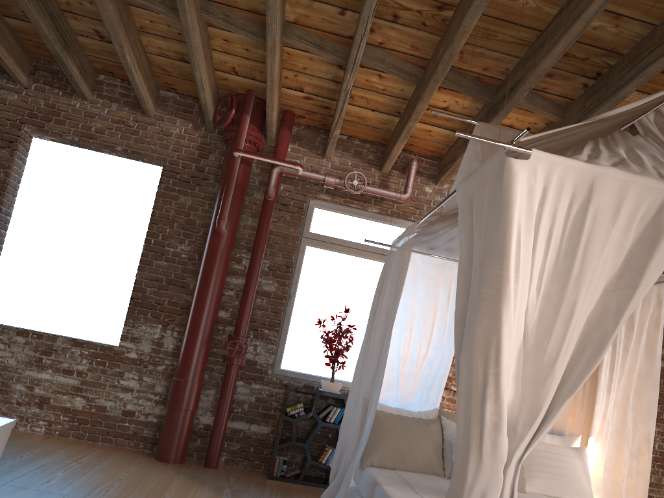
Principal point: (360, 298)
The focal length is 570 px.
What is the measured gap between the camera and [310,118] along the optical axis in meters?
5.55

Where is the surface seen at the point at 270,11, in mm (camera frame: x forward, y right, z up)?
(3601, -577, 1808)

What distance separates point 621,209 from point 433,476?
233cm

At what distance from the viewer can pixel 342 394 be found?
5.34 meters

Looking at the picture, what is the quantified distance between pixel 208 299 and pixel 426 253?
2030 mm

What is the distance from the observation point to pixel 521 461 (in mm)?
2123

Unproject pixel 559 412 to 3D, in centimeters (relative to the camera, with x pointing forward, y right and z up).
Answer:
(216, 75, -43)

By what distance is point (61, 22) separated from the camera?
4.54 metres

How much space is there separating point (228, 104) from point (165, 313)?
6.65ft

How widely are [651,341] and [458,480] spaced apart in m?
2.46

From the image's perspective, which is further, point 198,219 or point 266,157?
point 198,219

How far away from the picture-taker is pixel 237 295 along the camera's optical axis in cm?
547

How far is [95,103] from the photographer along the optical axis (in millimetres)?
5426

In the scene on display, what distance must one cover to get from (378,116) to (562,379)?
11.9 feet

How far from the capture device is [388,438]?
13.0 feet

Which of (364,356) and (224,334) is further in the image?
(224,334)

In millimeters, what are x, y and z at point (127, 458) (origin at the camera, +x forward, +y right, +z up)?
(4834, -1964, -1355)

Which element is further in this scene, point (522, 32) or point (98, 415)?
point (98, 415)

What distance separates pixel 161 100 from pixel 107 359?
252cm

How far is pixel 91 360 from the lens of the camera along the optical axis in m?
5.23

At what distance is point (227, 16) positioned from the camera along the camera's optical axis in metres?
4.10

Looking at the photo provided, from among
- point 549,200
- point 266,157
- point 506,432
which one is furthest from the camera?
point 266,157

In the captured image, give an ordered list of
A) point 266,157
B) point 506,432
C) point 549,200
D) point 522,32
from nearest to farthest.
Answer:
point 506,432 → point 549,200 → point 522,32 → point 266,157
